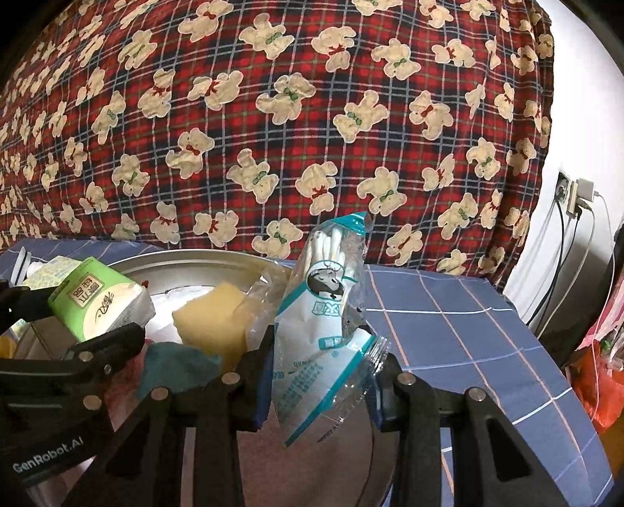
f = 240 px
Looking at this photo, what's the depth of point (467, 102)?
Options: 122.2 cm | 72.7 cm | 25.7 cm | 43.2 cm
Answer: 25.7 cm
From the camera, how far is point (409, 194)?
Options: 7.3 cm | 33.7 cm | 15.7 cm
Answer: 33.7 cm
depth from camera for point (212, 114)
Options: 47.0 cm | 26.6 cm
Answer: 26.6 cm
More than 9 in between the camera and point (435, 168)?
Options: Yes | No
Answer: Yes
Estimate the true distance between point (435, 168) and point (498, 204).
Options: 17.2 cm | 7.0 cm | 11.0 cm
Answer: 17.2 cm
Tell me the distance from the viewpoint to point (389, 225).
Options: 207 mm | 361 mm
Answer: 361 mm
